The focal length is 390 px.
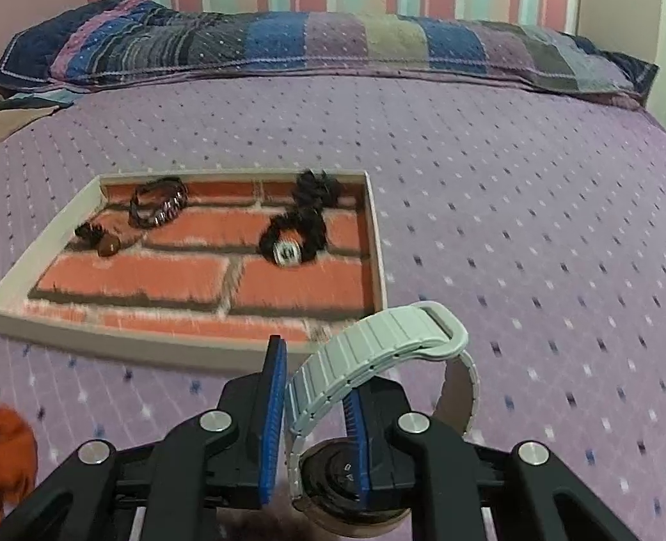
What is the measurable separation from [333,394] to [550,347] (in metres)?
0.260

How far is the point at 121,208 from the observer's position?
0.420m

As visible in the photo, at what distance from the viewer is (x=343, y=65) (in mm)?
920

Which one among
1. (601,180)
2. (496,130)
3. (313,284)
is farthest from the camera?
(496,130)

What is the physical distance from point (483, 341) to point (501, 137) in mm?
468

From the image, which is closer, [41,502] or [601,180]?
[41,502]

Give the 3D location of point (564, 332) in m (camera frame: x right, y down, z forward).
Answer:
(0.195, 0.054, 0.289)

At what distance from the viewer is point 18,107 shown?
791 millimetres

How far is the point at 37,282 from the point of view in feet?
1.026

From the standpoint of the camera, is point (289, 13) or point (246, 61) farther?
point (289, 13)

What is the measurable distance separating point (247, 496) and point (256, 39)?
1096 mm

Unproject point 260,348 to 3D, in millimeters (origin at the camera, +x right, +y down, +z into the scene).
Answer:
(-44, 48, 239)

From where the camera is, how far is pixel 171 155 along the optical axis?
1.776ft

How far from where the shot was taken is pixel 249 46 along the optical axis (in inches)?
36.10

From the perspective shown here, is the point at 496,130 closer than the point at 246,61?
Yes

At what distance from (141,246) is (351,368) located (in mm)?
341

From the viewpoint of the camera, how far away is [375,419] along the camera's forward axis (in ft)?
0.267

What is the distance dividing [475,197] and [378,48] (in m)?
0.671

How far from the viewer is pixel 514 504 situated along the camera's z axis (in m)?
0.058

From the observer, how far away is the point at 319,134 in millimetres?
585

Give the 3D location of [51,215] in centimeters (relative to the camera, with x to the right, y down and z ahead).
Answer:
(-36.7, -6.8, 41.9)

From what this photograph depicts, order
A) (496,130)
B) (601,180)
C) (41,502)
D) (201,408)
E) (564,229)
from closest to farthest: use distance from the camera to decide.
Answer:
(41,502) < (201,408) < (564,229) < (601,180) < (496,130)

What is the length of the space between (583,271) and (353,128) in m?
0.414
